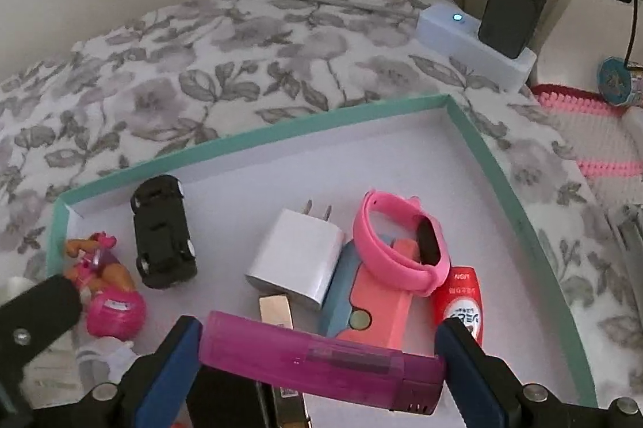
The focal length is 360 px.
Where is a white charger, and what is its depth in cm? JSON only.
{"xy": [298, 254], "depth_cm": 18.1}
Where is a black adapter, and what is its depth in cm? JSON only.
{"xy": [515, 4], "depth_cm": 21.0}
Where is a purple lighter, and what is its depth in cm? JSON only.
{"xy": [317, 365], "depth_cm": 10.3}
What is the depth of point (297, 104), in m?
0.27
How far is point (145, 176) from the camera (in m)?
0.22
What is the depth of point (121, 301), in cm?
16.7
